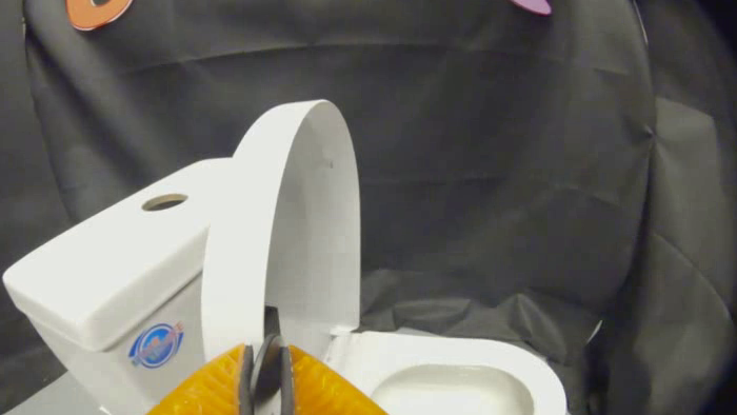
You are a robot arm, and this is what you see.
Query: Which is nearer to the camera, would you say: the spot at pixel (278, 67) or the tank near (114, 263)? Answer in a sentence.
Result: Of the tank near (114, 263) and the spot at pixel (278, 67), the one nearer the lens is the tank near (114, 263).
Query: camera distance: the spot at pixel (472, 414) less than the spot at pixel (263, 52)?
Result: Yep.
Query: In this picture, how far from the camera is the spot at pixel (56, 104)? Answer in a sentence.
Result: The camera is separated from the spot at pixel (56, 104) by 704 mm.
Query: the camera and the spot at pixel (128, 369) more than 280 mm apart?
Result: Nope.
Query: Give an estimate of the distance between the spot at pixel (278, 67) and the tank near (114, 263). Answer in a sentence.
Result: Taking depth into account, the spot at pixel (278, 67) and the tank near (114, 263) are 749 mm apart.
